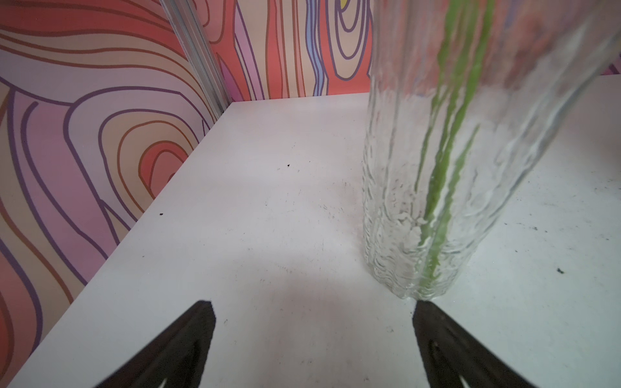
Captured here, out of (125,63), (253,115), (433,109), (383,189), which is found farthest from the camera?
(253,115)

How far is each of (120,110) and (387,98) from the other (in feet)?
1.164

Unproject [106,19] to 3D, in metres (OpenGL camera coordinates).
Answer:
(-0.255, 0.200, -0.269)

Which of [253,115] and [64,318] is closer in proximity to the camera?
[64,318]

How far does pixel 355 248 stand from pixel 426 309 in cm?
10.9

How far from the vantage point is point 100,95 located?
0.872 ft

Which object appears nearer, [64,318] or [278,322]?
[278,322]

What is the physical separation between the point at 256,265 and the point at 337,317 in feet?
0.272

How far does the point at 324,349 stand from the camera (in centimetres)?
15.0

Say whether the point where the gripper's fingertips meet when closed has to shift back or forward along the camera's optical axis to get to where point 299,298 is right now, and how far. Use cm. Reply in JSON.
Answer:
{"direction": "forward", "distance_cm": 8.0}

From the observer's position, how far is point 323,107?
0.377m

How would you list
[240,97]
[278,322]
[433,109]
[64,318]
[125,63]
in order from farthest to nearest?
1. [240,97]
2. [125,63]
3. [64,318]
4. [278,322]
5. [433,109]

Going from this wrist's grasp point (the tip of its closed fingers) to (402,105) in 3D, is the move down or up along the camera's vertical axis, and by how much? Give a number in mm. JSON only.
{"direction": "up", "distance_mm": 80}

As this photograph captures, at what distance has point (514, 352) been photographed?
0.134m

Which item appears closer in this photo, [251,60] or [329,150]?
[329,150]

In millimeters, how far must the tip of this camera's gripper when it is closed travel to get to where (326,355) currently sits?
77

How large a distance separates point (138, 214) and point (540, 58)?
1.348 ft

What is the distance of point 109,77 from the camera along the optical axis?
27.4 cm

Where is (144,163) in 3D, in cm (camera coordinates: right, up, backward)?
(-24.8, 3.8, -32.3)

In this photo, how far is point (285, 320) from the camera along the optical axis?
166mm

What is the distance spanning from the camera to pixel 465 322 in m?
0.148

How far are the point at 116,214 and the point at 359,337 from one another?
32.8 cm

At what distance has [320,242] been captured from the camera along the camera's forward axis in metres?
0.205

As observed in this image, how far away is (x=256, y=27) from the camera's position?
37.9 centimetres

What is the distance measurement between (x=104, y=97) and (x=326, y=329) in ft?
1.165

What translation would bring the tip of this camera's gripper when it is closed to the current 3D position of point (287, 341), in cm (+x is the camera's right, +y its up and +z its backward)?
(-1.7, -5.2, -6.2)

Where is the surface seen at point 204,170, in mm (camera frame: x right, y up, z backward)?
(-151, 27, -308)
